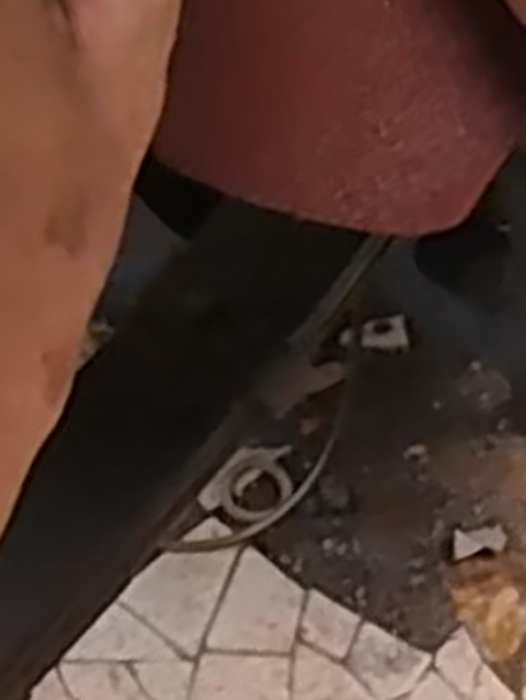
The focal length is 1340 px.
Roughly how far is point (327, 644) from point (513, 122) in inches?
22.53

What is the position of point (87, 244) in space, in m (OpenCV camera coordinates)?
(-0.023, -0.014, 0.183)

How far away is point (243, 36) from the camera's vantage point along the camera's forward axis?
238 millimetres

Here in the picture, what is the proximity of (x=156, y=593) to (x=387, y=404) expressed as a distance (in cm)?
19.8

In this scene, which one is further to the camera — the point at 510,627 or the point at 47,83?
the point at 510,627

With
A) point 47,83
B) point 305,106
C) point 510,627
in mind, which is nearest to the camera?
point 47,83

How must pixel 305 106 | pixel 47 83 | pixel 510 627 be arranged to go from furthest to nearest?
pixel 510 627 → pixel 305 106 → pixel 47 83

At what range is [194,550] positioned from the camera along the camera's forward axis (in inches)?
31.73

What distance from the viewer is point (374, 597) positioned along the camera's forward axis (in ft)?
2.579

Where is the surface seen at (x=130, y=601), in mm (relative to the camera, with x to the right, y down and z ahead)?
(-77, 147, 790)

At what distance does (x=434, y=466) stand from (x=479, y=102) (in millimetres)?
635

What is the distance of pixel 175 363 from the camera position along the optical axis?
21.75 inches

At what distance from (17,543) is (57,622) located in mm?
35

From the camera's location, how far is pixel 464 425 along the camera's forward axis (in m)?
0.862

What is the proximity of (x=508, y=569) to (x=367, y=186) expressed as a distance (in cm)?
59.5

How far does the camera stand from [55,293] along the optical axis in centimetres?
18.0

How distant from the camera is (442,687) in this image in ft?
2.470

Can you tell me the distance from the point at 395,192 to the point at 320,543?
1.926 feet

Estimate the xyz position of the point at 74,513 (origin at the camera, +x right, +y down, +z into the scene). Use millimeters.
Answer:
(-73, 64, 530)

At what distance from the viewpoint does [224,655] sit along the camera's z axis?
76.5 centimetres

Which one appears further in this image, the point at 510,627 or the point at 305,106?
the point at 510,627

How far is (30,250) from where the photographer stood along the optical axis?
173 mm

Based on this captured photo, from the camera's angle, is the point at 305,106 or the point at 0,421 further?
the point at 305,106
